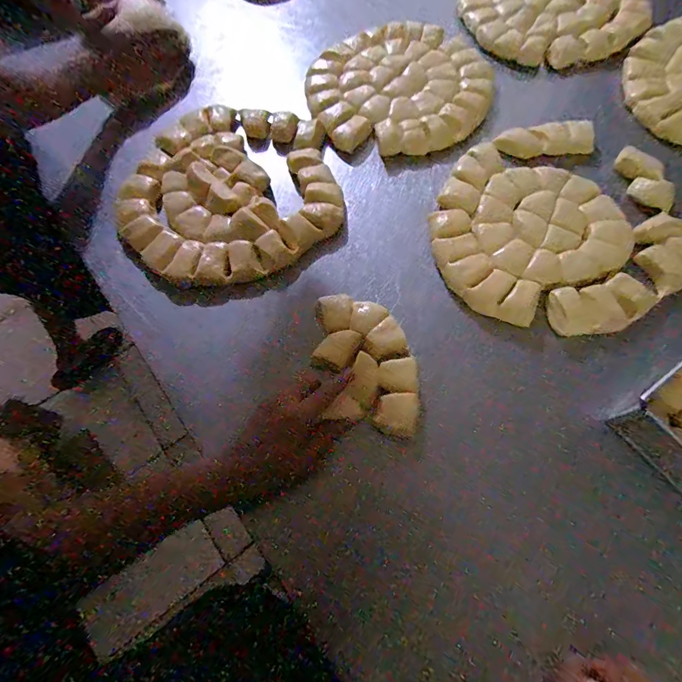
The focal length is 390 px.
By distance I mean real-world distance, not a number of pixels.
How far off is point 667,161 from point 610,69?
184 mm

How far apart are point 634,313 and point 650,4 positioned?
560 millimetres

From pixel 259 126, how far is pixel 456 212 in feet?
1.051

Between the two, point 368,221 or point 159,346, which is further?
point 368,221

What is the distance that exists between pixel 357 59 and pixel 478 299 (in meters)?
0.441

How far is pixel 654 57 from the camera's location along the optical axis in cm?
57.4

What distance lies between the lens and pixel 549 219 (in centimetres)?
47.5

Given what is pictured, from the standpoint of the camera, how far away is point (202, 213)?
0.492 m

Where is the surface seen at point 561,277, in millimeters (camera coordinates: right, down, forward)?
(251, -73, 441)

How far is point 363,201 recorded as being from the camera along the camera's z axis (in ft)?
1.705

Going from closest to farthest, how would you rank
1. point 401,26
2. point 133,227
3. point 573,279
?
point 573,279
point 133,227
point 401,26

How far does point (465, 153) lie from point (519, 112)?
12.4 centimetres

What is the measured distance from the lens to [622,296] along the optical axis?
1.392ft

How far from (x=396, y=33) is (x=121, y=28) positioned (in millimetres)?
413

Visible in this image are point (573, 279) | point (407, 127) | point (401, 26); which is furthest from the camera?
point (401, 26)

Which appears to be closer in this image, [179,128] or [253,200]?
[253,200]

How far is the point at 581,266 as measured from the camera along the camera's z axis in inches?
17.53

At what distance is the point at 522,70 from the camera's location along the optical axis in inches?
23.45

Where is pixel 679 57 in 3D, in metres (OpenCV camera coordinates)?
(0.491, -0.412, 0.566)

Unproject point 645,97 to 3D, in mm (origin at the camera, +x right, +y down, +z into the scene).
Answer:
(426, -342, 546)

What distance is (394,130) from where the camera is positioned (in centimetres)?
53.8

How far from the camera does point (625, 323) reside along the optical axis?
1.348 feet

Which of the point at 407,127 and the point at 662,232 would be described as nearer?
the point at 662,232
